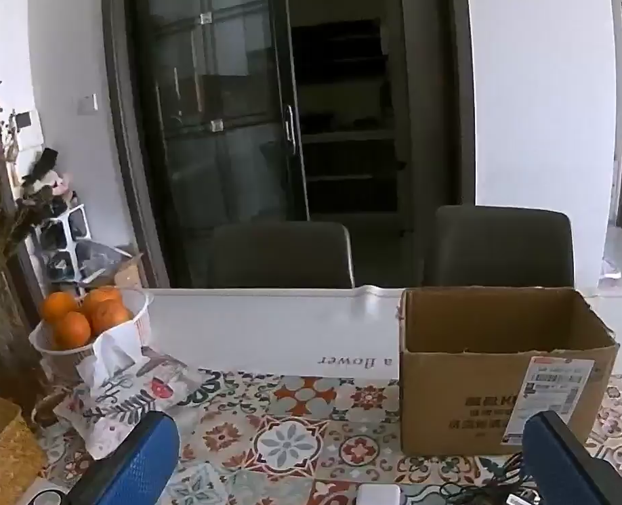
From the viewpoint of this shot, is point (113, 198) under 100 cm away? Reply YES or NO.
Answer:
NO
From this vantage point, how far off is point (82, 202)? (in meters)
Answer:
1.99
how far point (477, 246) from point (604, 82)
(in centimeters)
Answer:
103
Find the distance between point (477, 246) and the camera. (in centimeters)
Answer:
96
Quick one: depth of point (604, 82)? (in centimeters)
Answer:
124
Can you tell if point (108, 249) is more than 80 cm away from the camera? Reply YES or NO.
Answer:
YES
